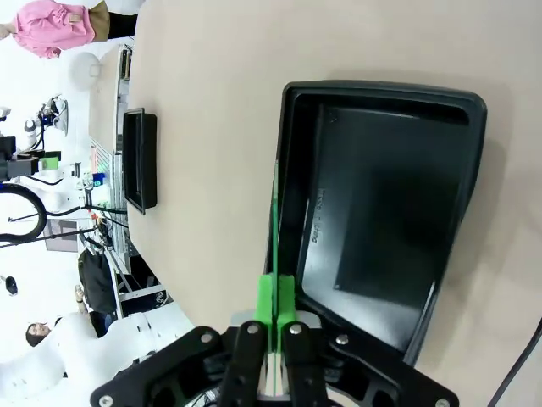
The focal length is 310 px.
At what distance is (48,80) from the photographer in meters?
2.093

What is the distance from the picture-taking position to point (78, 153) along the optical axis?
236.1 centimetres

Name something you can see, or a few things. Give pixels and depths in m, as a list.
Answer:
- tray (381, 196): 0.194 m

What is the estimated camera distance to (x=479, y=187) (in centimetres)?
14.2

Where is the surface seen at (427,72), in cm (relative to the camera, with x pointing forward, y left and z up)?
(15.4, -9.5, 8.5)

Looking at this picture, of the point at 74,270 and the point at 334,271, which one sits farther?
the point at 74,270

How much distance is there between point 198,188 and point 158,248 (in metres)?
0.230

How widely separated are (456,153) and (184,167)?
356 mm

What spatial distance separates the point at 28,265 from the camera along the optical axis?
218.0 centimetres

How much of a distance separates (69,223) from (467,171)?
278.5 centimetres

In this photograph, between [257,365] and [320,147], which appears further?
[320,147]

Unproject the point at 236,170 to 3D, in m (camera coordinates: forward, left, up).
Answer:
(0.318, 0.036, 0.045)

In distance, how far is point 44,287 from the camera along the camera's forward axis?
2299mm

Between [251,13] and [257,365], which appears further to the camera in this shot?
[251,13]

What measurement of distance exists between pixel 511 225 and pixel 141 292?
2105 millimetres

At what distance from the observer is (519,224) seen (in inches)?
4.90

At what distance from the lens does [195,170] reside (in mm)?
393

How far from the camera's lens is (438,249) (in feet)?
0.543
